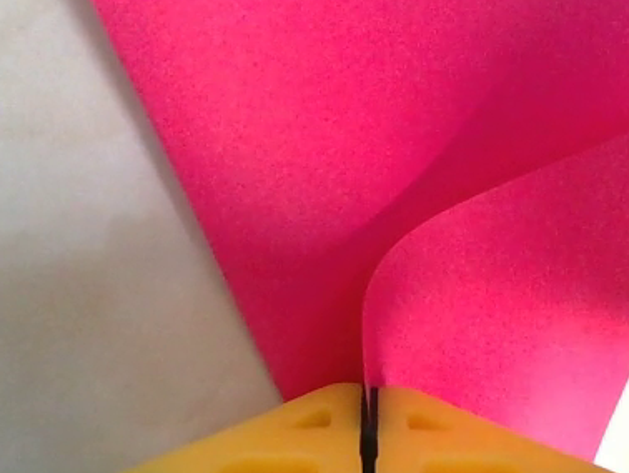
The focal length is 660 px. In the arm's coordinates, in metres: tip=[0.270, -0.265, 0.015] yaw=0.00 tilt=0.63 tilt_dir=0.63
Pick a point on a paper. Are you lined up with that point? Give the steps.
Paper: pixel (440, 40)
Spot straight below the gripper: (362, 413)
Error right in the picture: about 0.011 m
Error up in the picture: about 0.054 m
Picture right, in the arm's axes = (cos(yaw), sin(yaw)) = (cos(0.00), sin(0.00)) = (1.000, 0.000)
Picture up, in the arm's axes = (-sin(yaw), cos(yaw)) = (0.000, 1.000)
Move = error right * picture right + error up * picture up = 0.011 * (1.000, 0.000) + 0.054 * (0.000, 1.000) = (0.011, 0.054) m
Goal = tip + move = (0.270, -0.265) + (0.011, 0.054) = (0.281, -0.211) m
Distance to move = sqrt(0.011^2 + 0.054^2) = 0.055 m
Lined up (within 0.02 m)? 0.055 >= 0.02, so no
